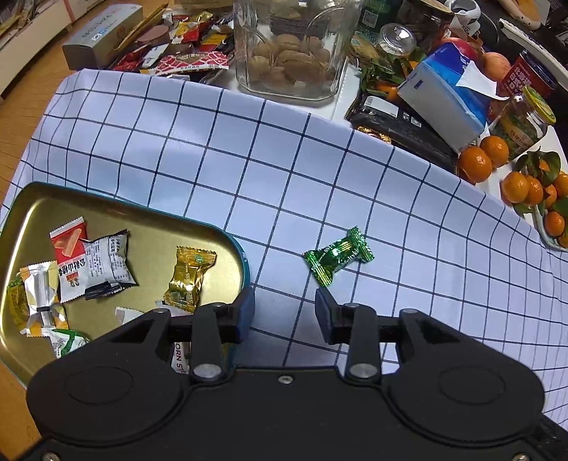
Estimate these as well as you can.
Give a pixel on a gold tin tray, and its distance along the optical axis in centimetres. 148,216, 20.7 cm
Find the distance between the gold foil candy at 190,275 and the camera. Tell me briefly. Somewhere near 19.2 cm.
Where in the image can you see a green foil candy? 338,255
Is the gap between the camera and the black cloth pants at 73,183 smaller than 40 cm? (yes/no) I'd need a view that shows the black cloth pants, and this one doesn't.
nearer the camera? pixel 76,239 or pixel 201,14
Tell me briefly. Pixel 76,239 is closer.
